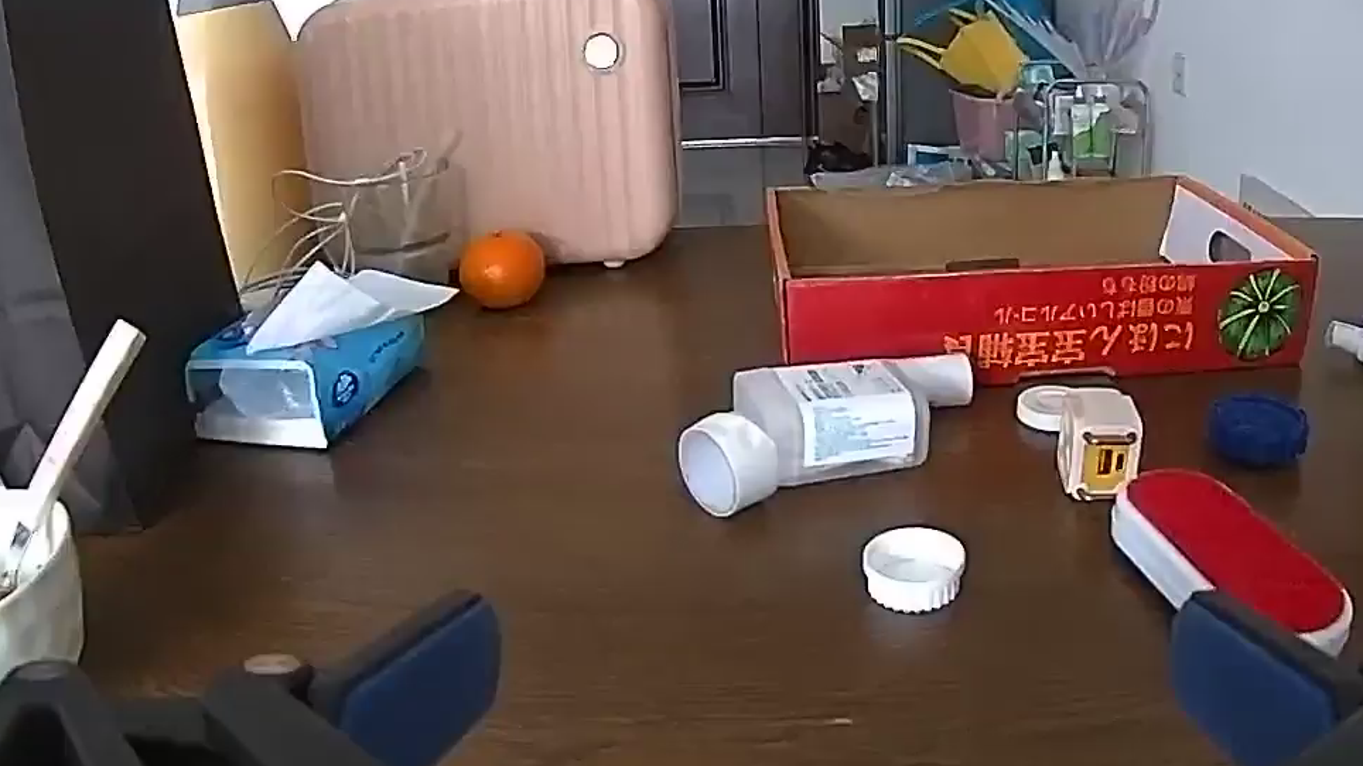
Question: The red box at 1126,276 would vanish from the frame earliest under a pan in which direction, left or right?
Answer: left

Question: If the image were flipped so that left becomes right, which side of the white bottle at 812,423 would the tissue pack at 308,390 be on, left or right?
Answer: right

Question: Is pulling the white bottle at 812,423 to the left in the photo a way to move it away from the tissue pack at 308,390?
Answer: no

